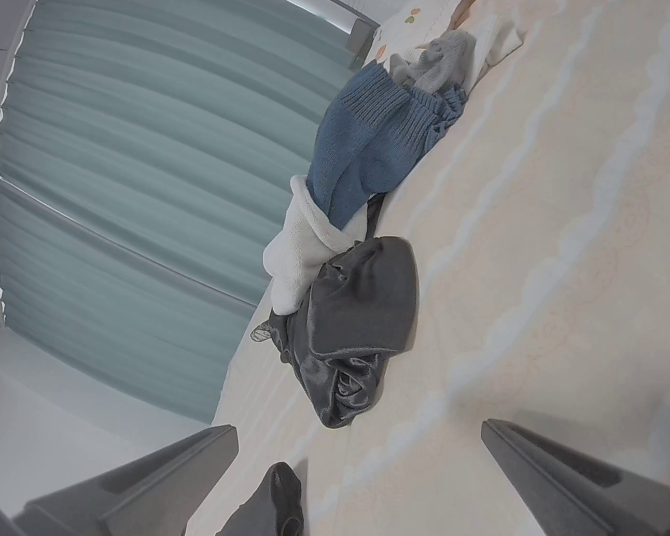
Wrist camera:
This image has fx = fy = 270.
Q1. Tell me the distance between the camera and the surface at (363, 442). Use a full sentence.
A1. The surface at (363, 442) appears at a camera distance of 16.0 cm.

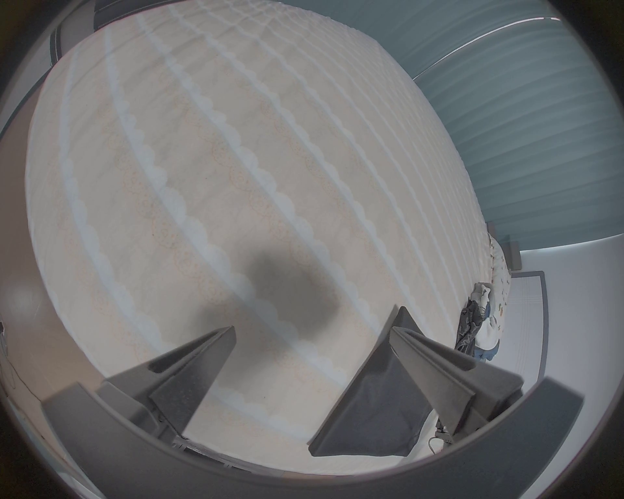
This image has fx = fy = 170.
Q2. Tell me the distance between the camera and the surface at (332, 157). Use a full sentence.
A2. The surface at (332, 157) appears at a camera distance of 19.0 cm.

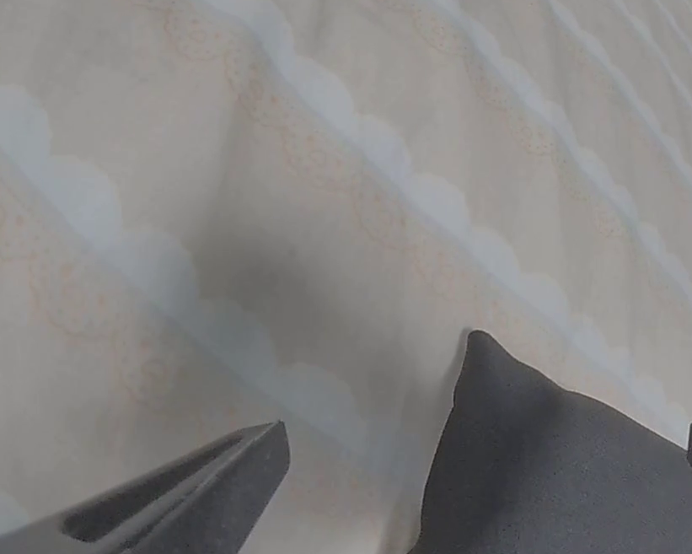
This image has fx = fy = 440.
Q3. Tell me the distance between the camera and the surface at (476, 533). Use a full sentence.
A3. The surface at (476, 533) appears at a camera distance of 12.1 cm.

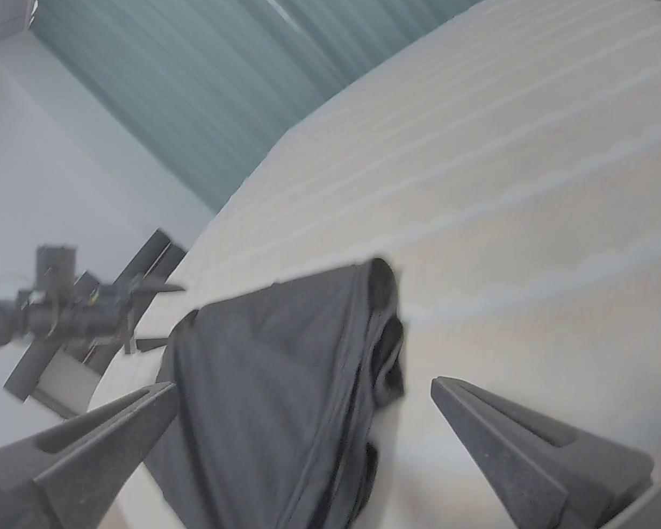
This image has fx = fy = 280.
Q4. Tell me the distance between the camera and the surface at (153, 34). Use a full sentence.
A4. The surface at (153, 34) appears at a camera distance of 123.3 cm.

